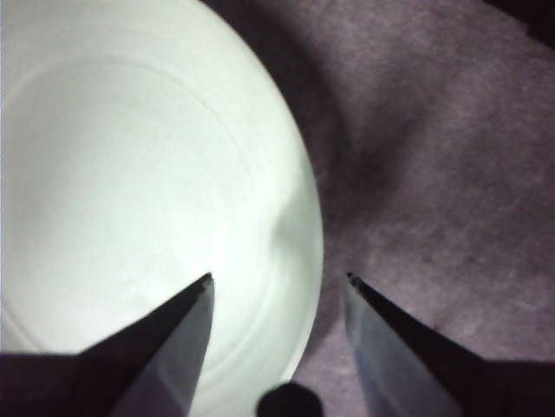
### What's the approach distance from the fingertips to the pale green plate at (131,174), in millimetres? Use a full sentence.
Measured along the approach axis, the fingertips are short of the pale green plate at (131,174) by 49 millimetres.

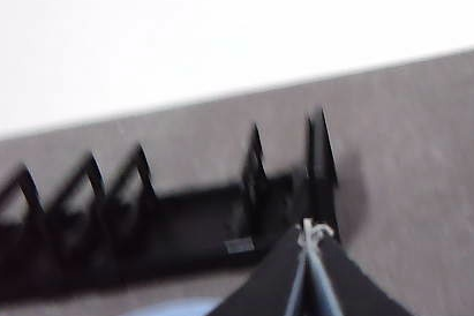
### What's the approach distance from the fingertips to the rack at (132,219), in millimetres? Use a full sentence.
Measured along the approach axis, the fingertips are short of the rack at (132,219) by 301 millimetres.

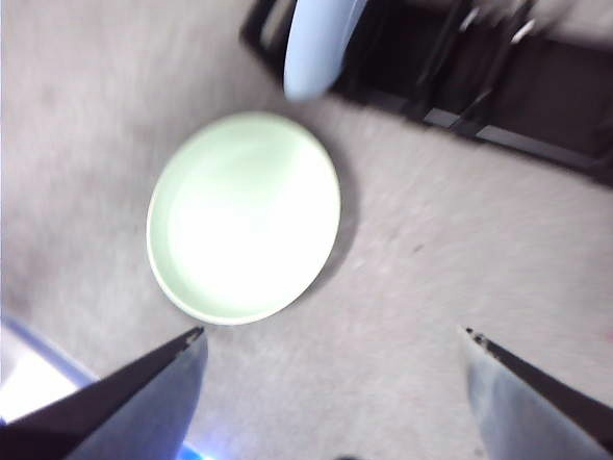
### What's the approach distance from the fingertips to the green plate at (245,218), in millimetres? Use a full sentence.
Measured along the approach axis, the fingertips are short of the green plate at (245,218) by 324 millimetres.

